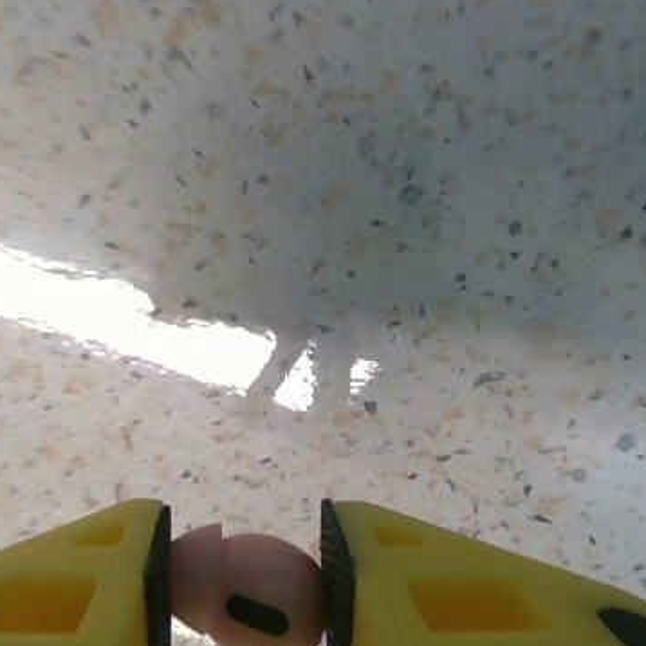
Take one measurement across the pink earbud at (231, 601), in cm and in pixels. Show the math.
Real size ≈ 1.8 cm
Edges: (179, 618), (320, 574)
Size in the image = √((320 − 179)² + (618 − 574)²) = 148 px
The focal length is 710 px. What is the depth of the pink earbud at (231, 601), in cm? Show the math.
Distance = focal length × real size / size in the image = 710 × 1.8 / 148 = 8.6 cm
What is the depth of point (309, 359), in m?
0.12
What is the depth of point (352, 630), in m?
0.07
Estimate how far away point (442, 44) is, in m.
0.10
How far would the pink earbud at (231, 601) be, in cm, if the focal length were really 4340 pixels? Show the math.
Distance = focal length × real size / size in the image = 4340 × 1.8 / 148 = 52.8 cm
